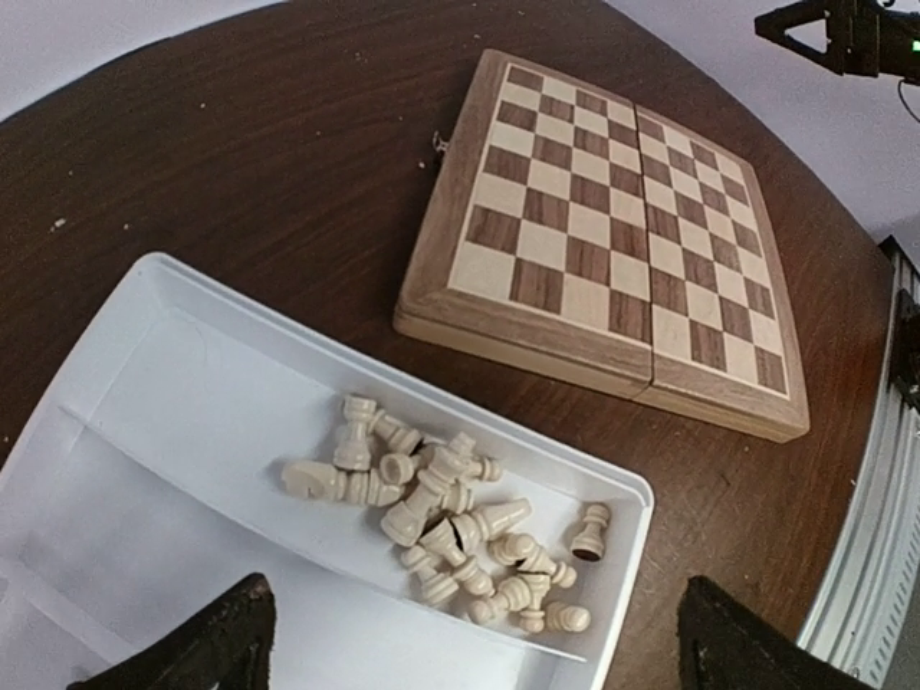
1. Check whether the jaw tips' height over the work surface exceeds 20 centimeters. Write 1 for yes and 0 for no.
0
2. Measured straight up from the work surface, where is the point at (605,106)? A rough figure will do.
Its height is 3 centimeters.
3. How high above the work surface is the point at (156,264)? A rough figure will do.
It's 4 centimeters up.
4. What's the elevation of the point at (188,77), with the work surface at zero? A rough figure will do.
Its height is 0 centimeters.
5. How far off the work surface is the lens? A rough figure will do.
It's 23 centimeters up.
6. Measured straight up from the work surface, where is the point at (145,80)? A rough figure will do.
Its height is 0 centimeters.
